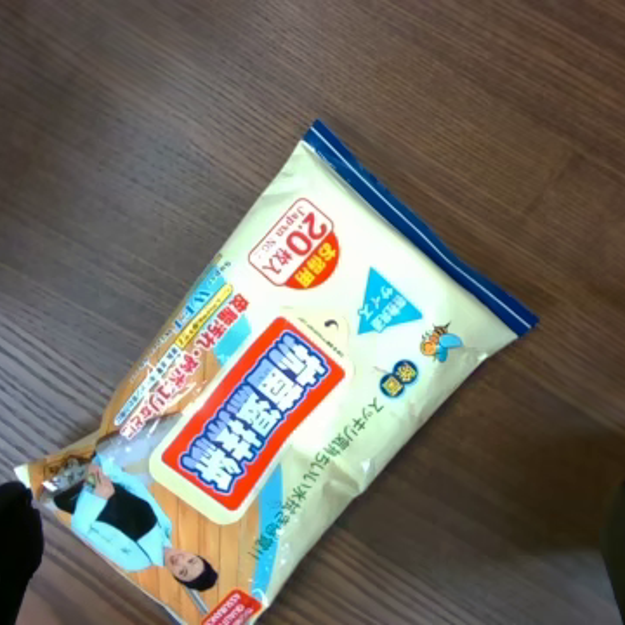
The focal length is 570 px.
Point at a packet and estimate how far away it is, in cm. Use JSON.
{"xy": [334, 323], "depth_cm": 25.5}
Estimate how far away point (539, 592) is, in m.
0.297
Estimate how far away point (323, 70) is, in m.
0.269
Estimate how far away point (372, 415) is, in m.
0.260
